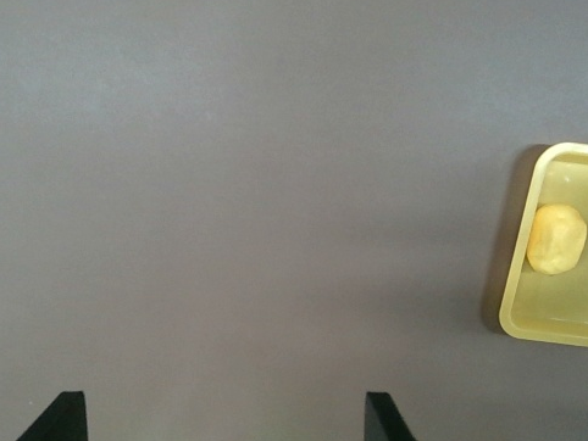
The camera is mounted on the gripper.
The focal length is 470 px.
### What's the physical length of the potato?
8.8 cm

